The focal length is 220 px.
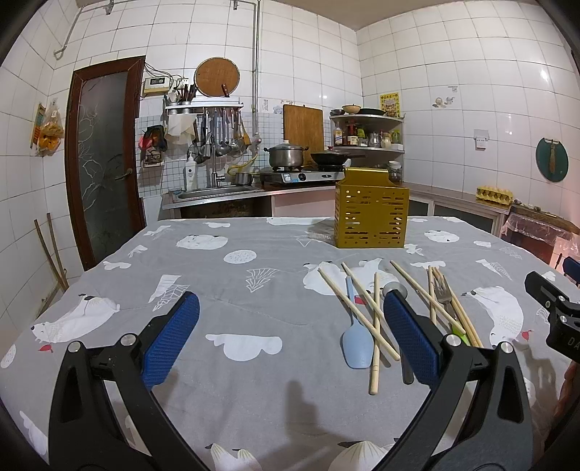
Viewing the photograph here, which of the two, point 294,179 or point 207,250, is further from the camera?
point 294,179

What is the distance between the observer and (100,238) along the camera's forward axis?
1274 mm

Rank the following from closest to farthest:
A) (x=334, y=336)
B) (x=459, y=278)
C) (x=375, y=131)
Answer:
1. (x=334, y=336)
2. (x=459, y=278)
3. (x=375, y=131)

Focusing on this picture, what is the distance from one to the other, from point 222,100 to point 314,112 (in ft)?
2.907

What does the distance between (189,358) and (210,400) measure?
0.056 meters

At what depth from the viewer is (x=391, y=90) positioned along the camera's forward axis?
1.847 m

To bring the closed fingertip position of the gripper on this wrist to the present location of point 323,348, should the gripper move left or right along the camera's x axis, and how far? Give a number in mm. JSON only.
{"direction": "right", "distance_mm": 34}

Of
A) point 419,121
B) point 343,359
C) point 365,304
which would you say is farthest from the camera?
point 419,121

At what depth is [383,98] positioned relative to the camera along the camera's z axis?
6.434ft

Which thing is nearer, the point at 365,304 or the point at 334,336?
the point at 334,336

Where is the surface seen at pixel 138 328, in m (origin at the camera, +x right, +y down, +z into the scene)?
(-0.181, 0.116, 0.203)

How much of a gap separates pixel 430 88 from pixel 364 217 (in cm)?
203.7

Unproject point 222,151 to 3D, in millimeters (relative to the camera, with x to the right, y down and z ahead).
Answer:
(-491, -571, 1500)

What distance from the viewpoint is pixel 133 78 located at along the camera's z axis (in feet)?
3.434

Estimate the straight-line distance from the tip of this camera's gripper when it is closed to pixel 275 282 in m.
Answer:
0.203

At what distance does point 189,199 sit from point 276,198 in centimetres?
51.6

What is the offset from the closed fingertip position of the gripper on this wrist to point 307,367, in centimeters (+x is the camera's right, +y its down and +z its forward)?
(1.6, 9.1, 4.7)

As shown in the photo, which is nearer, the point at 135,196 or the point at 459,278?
the point at 459,278

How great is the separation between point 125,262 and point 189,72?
1635 millimetres

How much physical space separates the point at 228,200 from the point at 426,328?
123.9cm

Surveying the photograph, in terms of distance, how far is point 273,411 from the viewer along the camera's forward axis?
0.437 ft

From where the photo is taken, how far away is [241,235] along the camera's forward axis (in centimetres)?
52.9

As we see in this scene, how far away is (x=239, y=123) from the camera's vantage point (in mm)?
1562

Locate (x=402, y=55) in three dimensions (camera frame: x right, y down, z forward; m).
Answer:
(1.174, -1.827, 1.562)

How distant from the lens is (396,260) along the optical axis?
0.388 m

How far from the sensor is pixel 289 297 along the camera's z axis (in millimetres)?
288

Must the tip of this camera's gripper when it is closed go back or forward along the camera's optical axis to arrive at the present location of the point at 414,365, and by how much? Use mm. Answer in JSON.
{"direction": "back", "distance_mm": 64}
